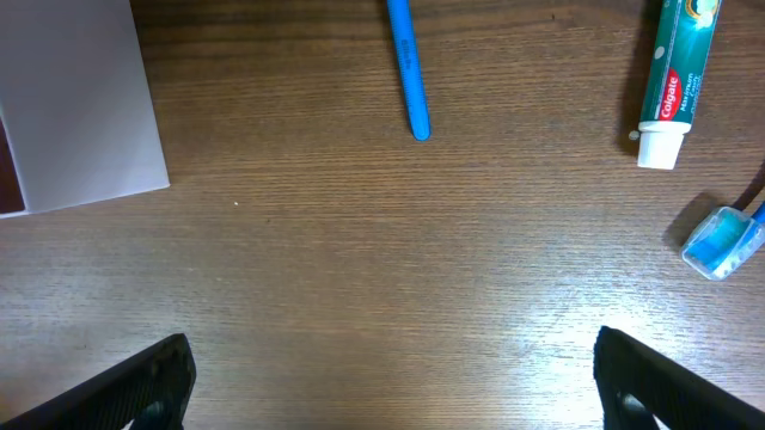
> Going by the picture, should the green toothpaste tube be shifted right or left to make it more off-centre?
Right.
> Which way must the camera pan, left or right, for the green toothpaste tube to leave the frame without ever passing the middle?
Left.
